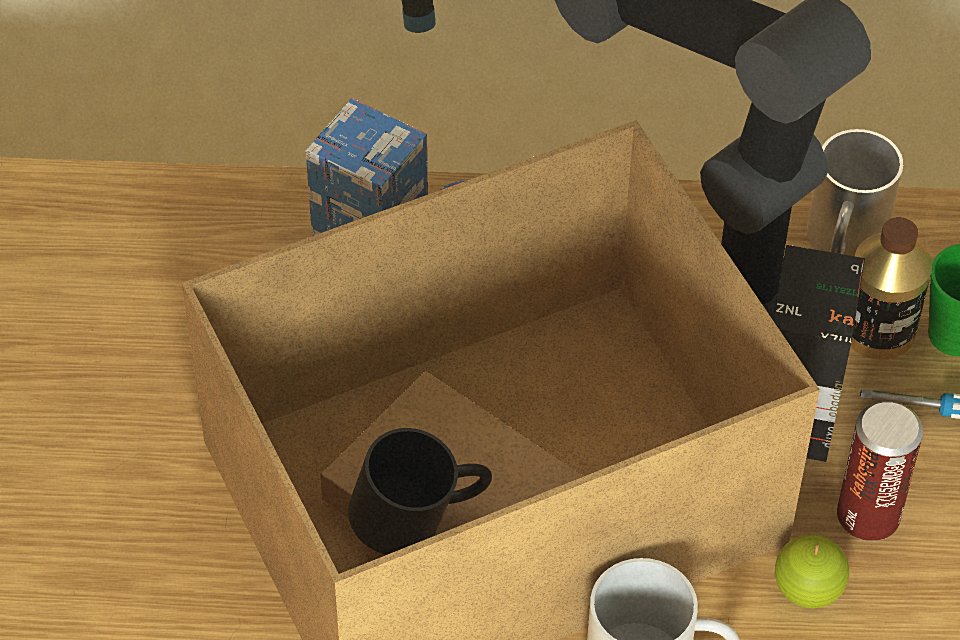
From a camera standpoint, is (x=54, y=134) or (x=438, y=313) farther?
(x=54, y=134)

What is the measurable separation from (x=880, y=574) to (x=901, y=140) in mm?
783

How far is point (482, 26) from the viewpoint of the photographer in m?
2.607

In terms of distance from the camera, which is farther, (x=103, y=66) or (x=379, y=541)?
(x=103, y=66)

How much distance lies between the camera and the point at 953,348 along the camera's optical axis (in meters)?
2.189

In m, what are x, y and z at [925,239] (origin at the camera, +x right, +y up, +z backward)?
(0.403, 0.073, -2.278)

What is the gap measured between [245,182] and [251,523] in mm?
390

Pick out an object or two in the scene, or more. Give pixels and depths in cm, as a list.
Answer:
- box (819, 326): 200.3 cm
- mug (854, 191): 218.3 cm

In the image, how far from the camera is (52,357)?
7.190ft

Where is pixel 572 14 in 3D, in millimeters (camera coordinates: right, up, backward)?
(78, 257, -2116)

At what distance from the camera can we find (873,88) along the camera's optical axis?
104.75 inches

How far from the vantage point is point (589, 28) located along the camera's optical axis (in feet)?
6.916

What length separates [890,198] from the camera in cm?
220.6

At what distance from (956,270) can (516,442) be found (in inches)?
16.56

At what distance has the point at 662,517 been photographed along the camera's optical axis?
1.949m

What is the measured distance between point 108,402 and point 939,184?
105.5 centimetres

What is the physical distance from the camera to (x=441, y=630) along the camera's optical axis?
6.321 feet
